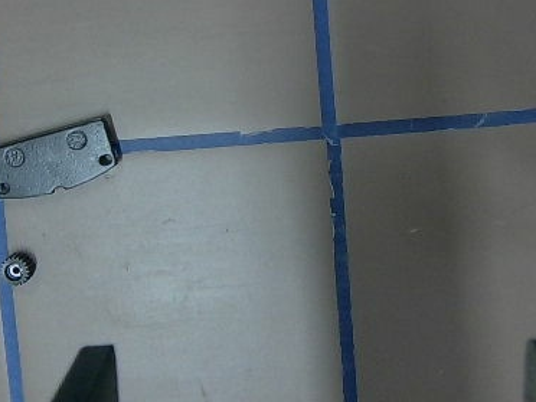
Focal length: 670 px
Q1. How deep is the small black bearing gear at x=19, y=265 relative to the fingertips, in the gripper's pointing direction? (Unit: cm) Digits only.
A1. 30

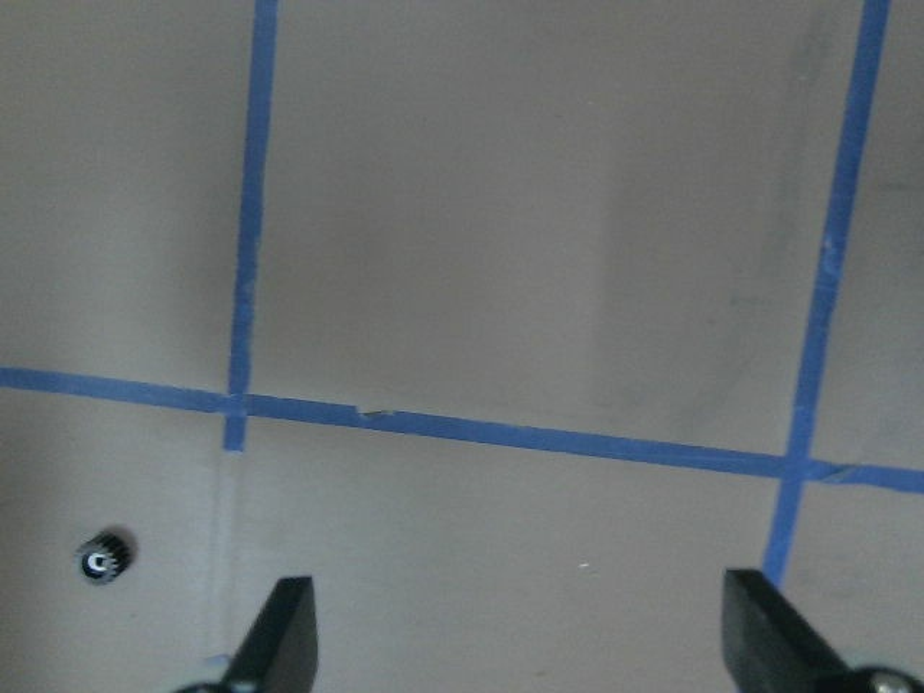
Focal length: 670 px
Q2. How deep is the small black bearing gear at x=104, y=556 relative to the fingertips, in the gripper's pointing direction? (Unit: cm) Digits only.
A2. 15

